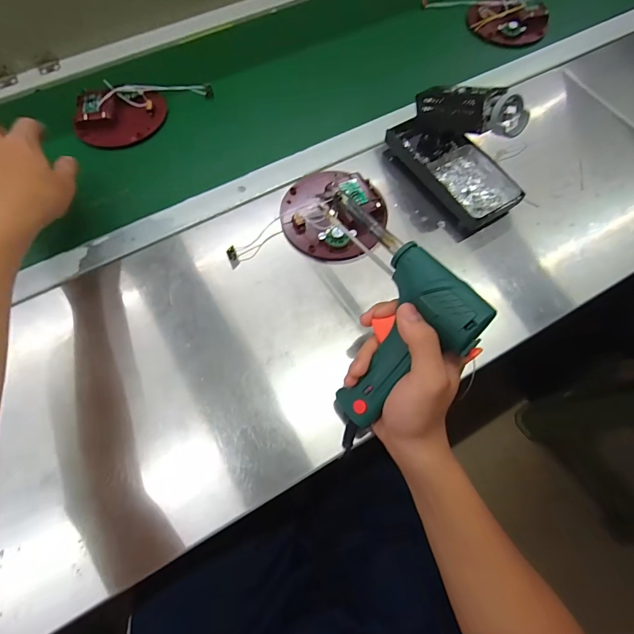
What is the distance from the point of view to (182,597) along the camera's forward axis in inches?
15.44

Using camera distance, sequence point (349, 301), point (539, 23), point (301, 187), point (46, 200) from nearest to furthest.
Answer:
1. point (46, 200)
2. point (301, 187)
3. point (349, 301)
4. point (539, 23)

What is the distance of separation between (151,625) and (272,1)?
89.7 centimetres

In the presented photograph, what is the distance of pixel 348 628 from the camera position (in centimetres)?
37.4

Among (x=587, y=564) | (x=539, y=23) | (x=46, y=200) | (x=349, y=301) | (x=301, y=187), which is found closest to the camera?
(x=46, y=200)

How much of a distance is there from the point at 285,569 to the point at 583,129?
24.99 inches

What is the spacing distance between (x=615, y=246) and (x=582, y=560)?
1.085 metres

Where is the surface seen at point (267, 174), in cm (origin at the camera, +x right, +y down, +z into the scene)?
(-6.0, -17.6, 45.4)

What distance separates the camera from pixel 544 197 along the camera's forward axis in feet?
1.524

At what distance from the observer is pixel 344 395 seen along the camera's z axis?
32.0 cm

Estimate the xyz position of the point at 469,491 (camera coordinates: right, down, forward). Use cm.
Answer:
(12.3, 14.1, 29.8)

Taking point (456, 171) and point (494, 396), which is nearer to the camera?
point (456, 171)

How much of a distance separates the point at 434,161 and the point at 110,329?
0.453 meters

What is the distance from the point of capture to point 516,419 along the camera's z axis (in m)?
1.109

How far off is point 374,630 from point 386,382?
27.4cm

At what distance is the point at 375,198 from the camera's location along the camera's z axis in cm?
41.8

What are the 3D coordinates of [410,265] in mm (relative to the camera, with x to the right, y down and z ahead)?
(72, -40, 286)

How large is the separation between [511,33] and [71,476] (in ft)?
2.854

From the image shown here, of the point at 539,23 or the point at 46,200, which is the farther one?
the point at 539,23

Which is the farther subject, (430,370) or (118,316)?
(118,316)

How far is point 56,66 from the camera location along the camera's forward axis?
55.2 cm

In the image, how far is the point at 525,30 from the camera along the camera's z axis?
0.583 metres

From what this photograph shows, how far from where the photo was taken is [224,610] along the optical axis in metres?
0.375
